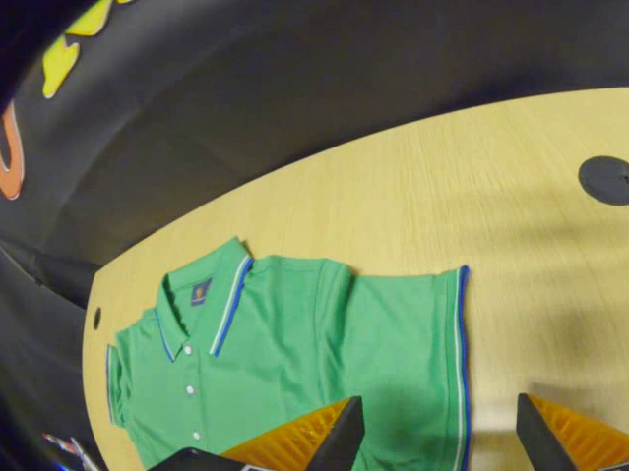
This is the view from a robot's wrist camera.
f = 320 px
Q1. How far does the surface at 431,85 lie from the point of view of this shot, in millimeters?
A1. 261 millimetres

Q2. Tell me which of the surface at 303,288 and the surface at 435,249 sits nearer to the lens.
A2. the surface at 435,249

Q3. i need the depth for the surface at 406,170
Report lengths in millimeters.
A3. 267 millimetres

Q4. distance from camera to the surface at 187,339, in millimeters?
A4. 302 millimetres

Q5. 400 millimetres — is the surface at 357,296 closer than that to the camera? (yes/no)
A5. yes

